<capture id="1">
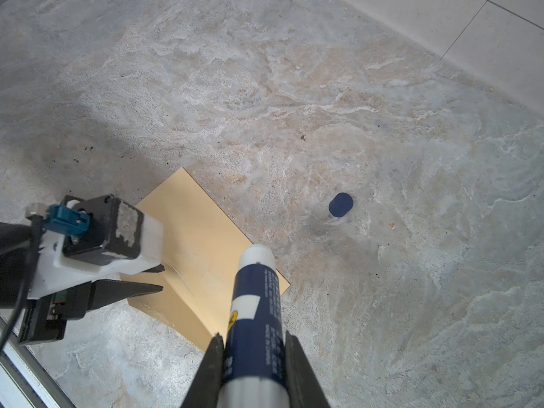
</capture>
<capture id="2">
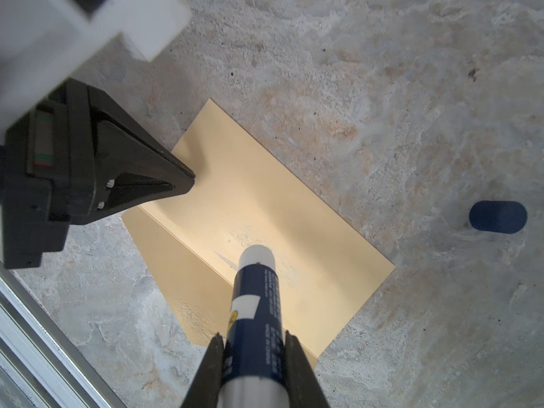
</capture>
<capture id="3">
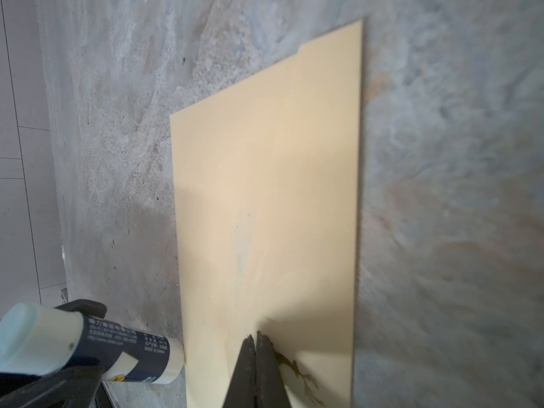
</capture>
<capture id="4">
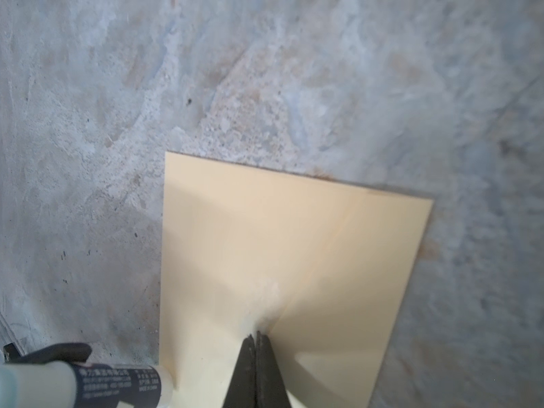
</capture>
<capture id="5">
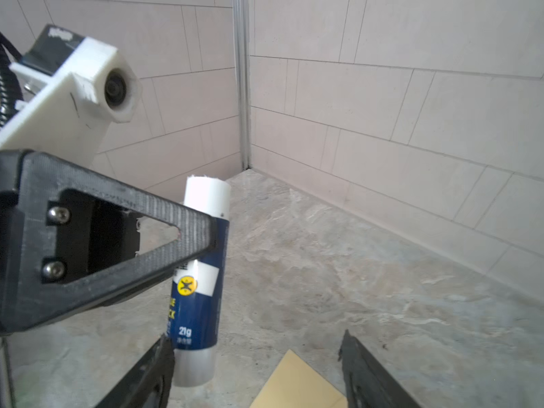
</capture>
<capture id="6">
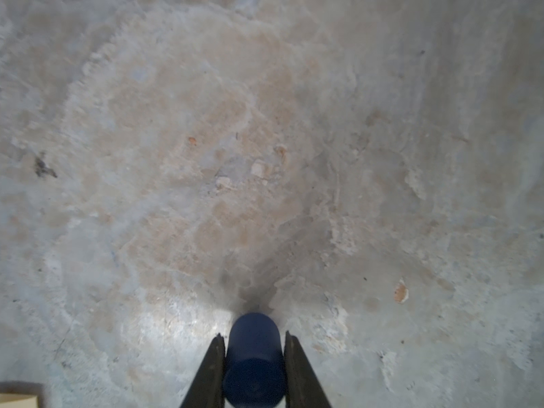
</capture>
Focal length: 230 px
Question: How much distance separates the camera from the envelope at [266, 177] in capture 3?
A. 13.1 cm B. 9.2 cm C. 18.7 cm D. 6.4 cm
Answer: B

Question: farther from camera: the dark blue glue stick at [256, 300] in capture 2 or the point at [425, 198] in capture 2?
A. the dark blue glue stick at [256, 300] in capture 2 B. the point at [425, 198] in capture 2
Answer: B

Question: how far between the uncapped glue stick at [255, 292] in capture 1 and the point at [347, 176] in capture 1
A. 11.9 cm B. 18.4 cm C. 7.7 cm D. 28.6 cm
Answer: D

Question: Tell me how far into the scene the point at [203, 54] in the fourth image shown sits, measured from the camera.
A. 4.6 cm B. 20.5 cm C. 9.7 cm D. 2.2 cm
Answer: C

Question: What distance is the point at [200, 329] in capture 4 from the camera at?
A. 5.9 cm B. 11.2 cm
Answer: B

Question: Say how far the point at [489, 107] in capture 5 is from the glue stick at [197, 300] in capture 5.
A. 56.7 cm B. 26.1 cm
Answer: A

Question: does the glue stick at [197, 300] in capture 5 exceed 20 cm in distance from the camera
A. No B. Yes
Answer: A

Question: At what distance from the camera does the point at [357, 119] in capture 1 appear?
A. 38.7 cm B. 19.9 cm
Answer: A

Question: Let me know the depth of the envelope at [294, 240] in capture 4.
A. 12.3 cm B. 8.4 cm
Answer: B

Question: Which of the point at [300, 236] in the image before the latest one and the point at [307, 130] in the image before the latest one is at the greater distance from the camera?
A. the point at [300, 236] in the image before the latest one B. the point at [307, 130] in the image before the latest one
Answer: B

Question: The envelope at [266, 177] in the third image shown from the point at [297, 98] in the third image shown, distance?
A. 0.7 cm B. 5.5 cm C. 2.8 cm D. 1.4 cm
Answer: C

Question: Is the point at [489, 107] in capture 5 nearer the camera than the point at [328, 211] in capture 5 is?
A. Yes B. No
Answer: A

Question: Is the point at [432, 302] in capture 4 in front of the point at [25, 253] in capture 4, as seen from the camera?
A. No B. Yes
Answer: B

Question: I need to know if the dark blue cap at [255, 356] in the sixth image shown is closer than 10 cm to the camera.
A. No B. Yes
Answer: B

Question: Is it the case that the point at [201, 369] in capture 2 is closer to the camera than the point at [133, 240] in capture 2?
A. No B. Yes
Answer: B

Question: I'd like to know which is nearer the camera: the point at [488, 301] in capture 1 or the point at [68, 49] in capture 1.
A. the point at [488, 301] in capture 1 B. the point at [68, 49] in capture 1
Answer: A

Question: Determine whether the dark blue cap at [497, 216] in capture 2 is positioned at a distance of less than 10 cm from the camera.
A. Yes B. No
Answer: B

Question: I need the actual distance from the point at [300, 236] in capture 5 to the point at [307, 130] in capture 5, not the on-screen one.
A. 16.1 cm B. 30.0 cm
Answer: B

